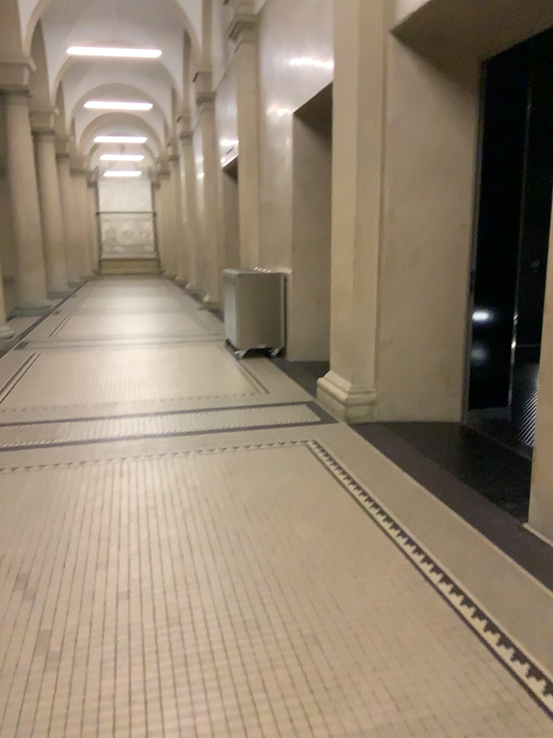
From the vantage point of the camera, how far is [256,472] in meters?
3.61

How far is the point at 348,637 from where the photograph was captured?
6.82ft

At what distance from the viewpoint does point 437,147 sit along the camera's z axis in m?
4.24

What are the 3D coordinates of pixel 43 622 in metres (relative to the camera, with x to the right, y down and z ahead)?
(-0.83, 0.94, 2.19)

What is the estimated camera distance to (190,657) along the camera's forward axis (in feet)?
6.52

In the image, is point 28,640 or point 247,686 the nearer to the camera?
point 247,686

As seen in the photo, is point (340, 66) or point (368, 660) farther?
point (340, 66)

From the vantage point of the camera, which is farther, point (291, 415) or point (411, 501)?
point (291, 415)

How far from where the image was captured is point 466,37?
3.81 m

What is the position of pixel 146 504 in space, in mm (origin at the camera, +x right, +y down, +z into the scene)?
(-669, 747, 3180)

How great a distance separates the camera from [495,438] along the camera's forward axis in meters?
4.24

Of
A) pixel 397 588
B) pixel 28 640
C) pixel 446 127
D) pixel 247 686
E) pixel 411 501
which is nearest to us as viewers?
pixel 247 686

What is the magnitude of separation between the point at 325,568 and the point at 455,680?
0.75m

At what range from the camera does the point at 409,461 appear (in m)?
3.79

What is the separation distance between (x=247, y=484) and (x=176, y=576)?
1006 mm

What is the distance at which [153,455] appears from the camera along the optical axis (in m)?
3.94

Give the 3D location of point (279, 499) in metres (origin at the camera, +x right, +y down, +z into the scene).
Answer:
(0.02, 0.73, 3.24)

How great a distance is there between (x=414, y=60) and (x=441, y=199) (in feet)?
3.07

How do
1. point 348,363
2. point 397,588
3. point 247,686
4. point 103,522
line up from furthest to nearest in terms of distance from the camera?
point 348,363
point 103,522
point 397,588
point 247,686

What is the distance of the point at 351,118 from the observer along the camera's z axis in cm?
437

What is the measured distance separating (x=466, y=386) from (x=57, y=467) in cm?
291

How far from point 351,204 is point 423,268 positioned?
2.28 ft

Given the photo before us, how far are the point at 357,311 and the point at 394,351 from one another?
16.1 inches
